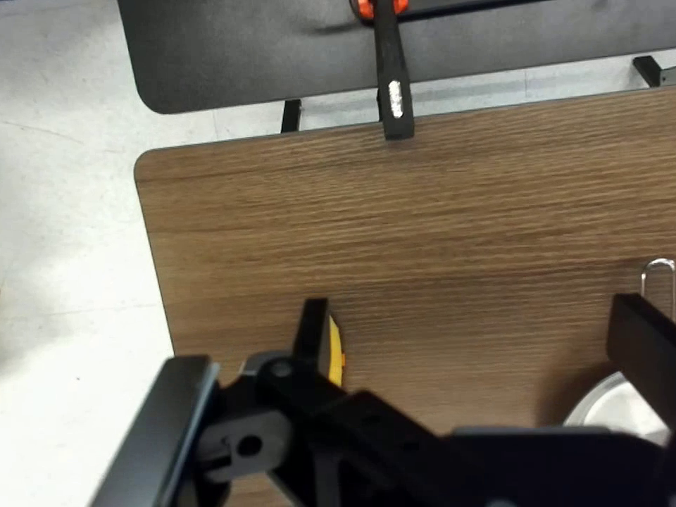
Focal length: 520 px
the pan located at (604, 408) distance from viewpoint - 339 mm
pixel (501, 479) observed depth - 74 mm
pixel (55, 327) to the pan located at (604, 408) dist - 1196 mm
